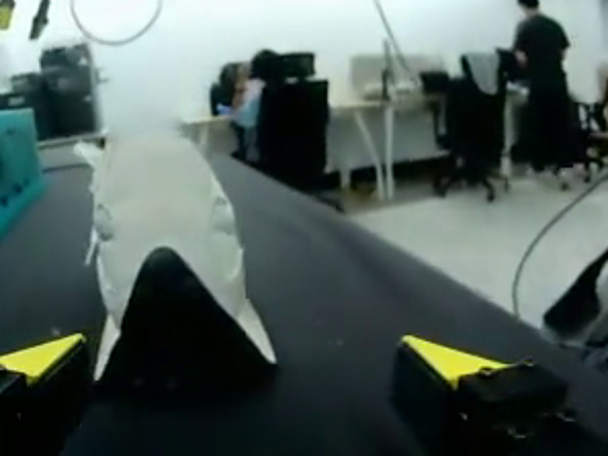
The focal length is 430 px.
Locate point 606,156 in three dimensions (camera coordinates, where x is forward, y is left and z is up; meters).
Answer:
(3.643, -3.177, 0.617)

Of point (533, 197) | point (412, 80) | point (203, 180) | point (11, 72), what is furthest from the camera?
point (412, 80)

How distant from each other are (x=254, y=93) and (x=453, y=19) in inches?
102.00

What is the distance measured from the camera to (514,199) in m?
3.108

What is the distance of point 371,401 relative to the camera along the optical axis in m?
0.188

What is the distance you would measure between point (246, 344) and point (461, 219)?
281.9 centimetres

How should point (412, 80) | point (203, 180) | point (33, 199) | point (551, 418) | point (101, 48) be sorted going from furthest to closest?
point (412, 80), point (101, 48), point (33, 199), point (203, 180), point (551, 418)

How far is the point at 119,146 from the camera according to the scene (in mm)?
178

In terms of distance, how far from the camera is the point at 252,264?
35.2cm

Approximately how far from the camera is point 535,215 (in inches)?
107.48

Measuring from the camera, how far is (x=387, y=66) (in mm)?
3436

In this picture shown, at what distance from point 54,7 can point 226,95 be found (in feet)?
5.005

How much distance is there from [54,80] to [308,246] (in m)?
2.752

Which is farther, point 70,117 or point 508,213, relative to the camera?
point 508,213

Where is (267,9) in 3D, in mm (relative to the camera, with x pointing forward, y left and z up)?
(3155, 263, 1754)

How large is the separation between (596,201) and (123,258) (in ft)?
12.041

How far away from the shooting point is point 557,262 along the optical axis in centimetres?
203.8

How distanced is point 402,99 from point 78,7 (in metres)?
2.598

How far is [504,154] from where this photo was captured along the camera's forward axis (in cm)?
358.1

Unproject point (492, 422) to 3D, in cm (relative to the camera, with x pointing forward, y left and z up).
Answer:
(6.9, -3.6, -3.7)

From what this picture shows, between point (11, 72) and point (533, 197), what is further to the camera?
point (533, 197)

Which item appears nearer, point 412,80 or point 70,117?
point 70,117

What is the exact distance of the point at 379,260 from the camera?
1.131ft
